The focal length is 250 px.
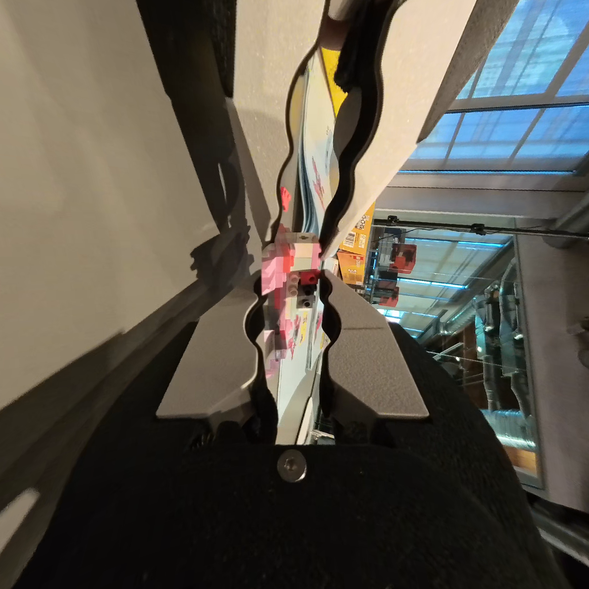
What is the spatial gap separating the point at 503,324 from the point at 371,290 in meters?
2.105

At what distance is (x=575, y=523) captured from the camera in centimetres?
209.3

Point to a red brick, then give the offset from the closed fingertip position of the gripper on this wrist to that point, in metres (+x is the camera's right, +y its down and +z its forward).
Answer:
(308, 277), offset (0.008, 0.005, -0.022)

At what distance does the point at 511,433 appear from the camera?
3.185 metres

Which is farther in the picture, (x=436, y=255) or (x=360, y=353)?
(x=436, y=255)

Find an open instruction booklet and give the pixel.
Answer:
[314, 178]

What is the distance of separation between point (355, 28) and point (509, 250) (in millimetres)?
5134

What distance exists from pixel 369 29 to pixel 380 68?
0.58 inches

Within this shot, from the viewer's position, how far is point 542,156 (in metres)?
2.760

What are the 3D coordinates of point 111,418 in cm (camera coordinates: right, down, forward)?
(-4.7, 3.1, 6.3)

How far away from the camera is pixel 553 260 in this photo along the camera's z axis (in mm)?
2769

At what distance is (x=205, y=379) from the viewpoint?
7.2 cm

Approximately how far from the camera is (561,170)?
9.303 feet

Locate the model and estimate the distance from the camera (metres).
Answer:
(291,254), 0.117 metres

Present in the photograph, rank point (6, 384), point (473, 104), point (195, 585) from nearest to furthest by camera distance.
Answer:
point (195, 585), point (6, 384), point (473, 104)

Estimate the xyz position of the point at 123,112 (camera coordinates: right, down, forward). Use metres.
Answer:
(-0.054, -0.058, 0.078)

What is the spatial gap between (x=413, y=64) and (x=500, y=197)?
4068 millimetres

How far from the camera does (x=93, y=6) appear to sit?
0.067 metres

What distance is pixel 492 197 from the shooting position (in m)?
3.091

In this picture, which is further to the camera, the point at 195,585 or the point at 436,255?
the point at 436,255
